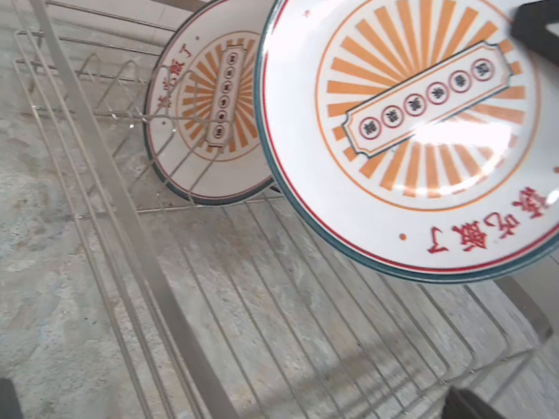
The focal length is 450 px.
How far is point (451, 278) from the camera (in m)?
0.210
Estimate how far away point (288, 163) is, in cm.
23.0
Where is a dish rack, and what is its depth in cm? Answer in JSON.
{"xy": [293, 360], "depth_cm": 34.4}
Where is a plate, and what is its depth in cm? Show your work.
Location: (446, 156)
Edges: (261, 131), (554, 68)
Size in pixels = √((554 - 261)² + (131 - 68)²) = 300 px
Actual size ≈ 15.0 cm
Distance = focal length × actual size / size in pixels = 450 × 15.0 / 300 = 22.5 cm
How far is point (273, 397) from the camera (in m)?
0.313
